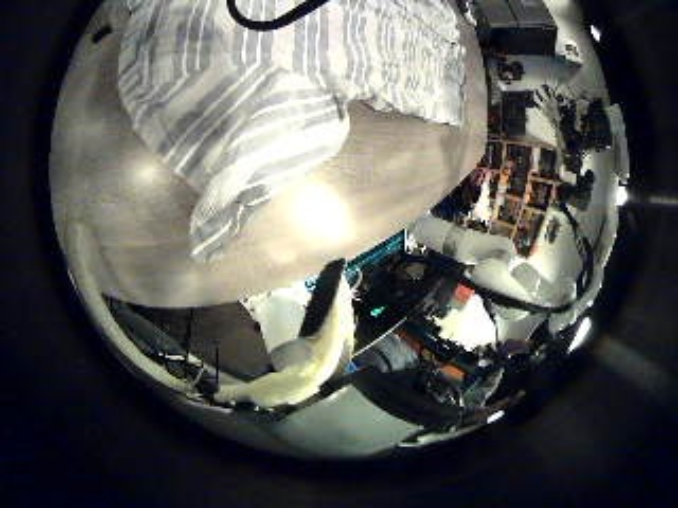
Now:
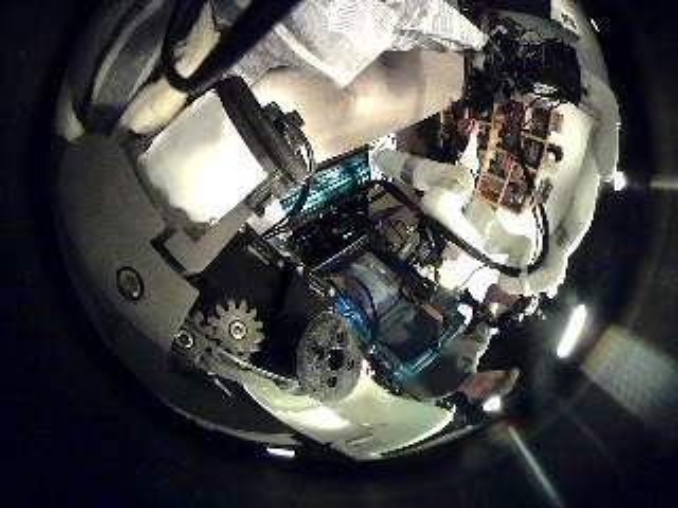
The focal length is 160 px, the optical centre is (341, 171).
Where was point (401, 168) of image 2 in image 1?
[444, 239]
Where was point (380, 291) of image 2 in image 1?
[396, 360]
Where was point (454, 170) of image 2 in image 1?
[498, 239]
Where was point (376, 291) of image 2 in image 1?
[394, 357]
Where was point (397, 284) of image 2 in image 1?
[415, 351]
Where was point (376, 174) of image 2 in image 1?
[409, 242]
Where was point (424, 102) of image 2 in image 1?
[463, 165]
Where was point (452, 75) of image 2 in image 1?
[481, 132]
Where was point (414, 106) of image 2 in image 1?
[456, 171]
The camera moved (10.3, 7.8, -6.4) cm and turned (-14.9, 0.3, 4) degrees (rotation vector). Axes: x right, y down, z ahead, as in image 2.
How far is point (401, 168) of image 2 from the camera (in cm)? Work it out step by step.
Match in image 1: (444, 239)
Lens distortion: too large to triangulate
Depth ≈ 46.6 cm
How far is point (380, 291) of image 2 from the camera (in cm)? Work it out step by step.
Match in image 1: (396, 360)
Lens distortion: too large to triangulate
Depth ≈ 60.5 cm
